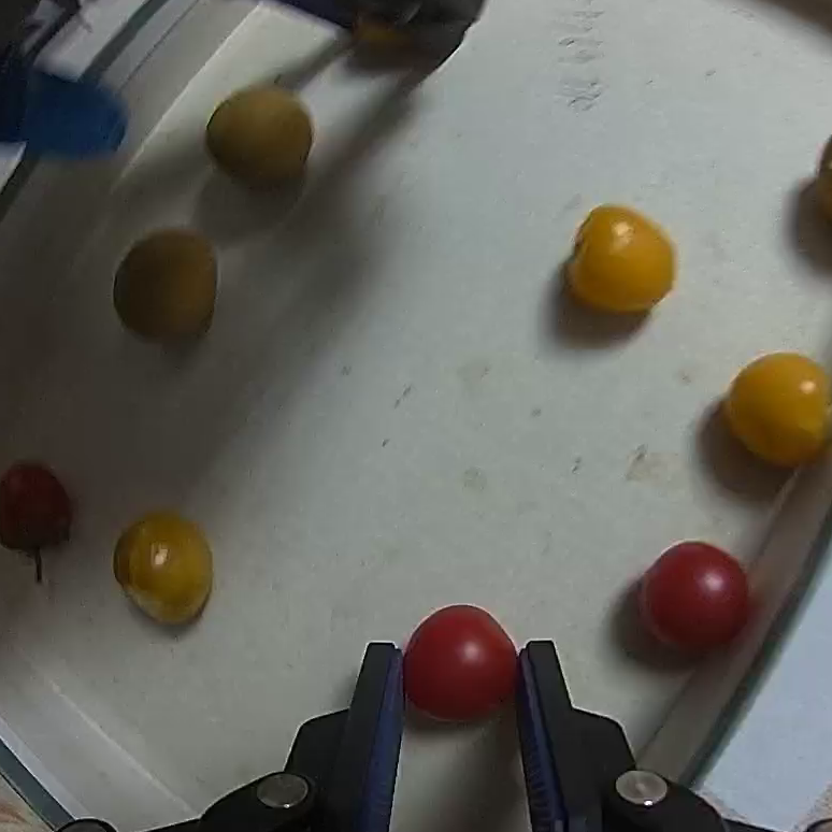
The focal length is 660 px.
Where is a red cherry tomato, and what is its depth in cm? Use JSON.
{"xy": [462, 664], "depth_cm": 11.4}
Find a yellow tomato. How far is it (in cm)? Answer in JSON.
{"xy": [779, 398], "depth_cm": 11.0}
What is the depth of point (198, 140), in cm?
16.0
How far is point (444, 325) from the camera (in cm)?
13.9
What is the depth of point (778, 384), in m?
0.110
